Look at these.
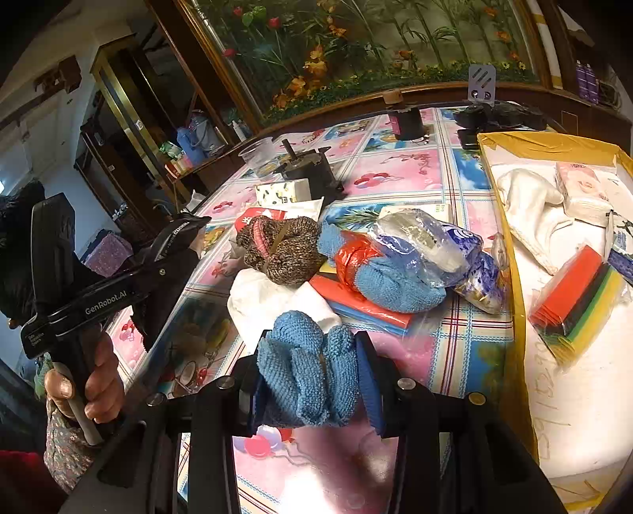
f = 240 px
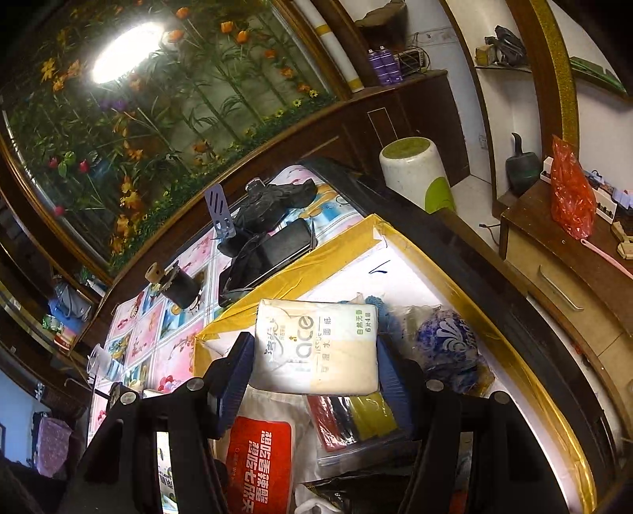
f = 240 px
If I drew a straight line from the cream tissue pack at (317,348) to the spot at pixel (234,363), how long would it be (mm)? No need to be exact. 41 mm.
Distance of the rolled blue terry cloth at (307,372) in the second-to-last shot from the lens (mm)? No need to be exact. 89 mm.
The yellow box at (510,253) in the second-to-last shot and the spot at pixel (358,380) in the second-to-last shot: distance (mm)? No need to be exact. 102 mm.
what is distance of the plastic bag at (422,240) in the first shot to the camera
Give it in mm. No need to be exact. 109 mm.
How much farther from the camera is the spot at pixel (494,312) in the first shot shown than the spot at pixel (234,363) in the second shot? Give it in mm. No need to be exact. 20 mm.
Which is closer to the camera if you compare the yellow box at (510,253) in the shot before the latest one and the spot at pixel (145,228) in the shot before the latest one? The yellow box at (510,253) in the shot before the latest one.
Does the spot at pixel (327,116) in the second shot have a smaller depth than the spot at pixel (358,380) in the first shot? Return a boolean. False
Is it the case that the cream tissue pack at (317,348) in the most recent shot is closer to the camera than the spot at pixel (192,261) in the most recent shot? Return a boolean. True
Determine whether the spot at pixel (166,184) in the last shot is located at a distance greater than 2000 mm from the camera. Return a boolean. False
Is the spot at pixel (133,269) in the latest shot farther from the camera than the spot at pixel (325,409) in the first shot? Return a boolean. True
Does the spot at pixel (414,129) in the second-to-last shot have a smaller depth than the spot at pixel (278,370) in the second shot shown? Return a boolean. False
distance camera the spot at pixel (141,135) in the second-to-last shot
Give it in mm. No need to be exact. 1588 mm.
